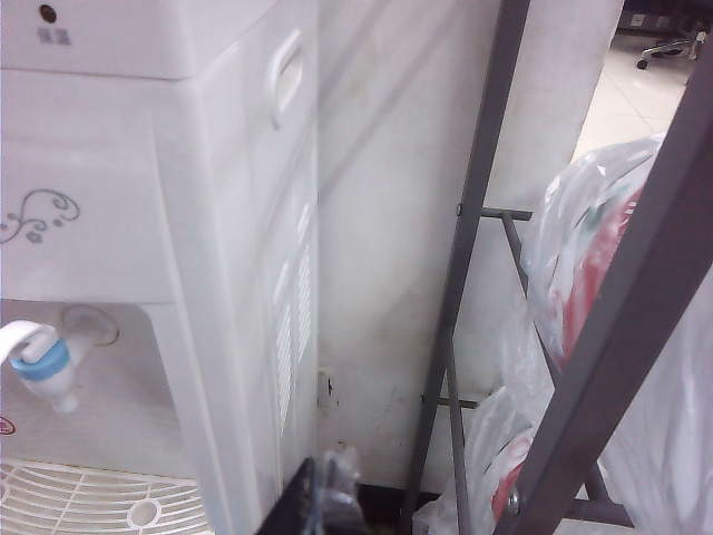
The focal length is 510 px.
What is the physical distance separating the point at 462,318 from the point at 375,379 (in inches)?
6.49

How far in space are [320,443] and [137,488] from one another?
0.41m

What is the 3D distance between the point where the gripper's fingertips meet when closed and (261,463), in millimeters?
292

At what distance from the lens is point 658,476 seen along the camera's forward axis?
20.3 centimetres

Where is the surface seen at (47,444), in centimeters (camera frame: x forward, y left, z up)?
(38.0, 23.6, -13.3)

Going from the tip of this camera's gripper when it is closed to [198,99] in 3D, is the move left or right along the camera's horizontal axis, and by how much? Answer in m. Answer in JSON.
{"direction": "left", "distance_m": 0.051}

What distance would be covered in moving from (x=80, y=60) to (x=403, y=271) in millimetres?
439

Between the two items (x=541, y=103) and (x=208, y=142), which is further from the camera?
(x=541, y=103)

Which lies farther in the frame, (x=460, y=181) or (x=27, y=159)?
(x=460, y=181)

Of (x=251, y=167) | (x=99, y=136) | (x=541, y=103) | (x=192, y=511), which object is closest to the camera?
(x=99, y=136)

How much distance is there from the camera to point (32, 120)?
183 mm

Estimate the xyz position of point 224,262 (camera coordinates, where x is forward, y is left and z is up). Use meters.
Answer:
(0.231, 0.063, 0.002)

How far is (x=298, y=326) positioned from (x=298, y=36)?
0.25 meters

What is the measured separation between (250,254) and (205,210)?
0.231ft

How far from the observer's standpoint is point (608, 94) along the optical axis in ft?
9.37

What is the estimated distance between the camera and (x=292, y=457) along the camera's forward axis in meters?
0.52

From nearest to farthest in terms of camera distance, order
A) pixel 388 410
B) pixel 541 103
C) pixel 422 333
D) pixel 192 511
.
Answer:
pixel 192 511 → pixel 541 103 → pixel 422 333 → pixel 388 410

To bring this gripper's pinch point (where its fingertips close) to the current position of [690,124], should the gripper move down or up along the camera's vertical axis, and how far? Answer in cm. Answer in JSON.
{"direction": "up", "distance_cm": 7.4}

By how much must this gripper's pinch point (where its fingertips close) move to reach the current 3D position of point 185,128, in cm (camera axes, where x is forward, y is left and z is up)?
(8.9, 5.6, 8.7)

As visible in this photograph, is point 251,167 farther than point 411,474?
No

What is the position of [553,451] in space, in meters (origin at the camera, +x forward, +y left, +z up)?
(0.213, -0.079, -0.078)

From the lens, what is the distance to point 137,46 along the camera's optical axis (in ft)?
0.55

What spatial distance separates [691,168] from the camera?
134 millimetres

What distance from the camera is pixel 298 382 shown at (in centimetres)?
50.5

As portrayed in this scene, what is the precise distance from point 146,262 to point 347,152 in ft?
1.03

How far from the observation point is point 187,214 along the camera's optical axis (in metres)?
0.21

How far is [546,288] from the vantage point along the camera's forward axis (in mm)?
366
